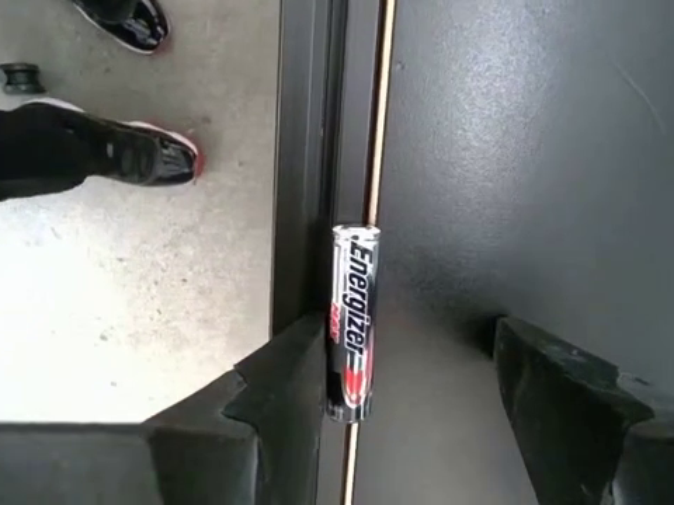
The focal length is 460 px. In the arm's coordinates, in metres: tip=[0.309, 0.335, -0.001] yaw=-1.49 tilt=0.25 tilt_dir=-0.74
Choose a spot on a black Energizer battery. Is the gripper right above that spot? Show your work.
Black Energizer battery: at (353, 321)
Spot straight below the gripper: (412, 332)
Offset right in the image ~ -0.015 m
Offset up in the image ~ 0.007 m
Image right, in the arm's axes = (cos(yaw), sin(yaw)) = (cos(-1.49), sin(-1.49)) = (0.081, -0.997)
Image up, in the arm's axes = (-sin(yaw), cos(yaw)) = (0.997, 0.081)
Move = offset right * image right + offset up * image up = -0.015 * (0.081, -0.997) + 0.007 * (0.997, 0.081) = (0.006, 0.016) m
Target = tip + move = (0.309, 0.335) + (0.006, 0.016) = (0.315, 0.351) m
Length of the move = sqrt(0.006**2 + 0.016**2) = 0.017 m
Lined up (within 0.02 m)? 0.017 < 0.02, so yes
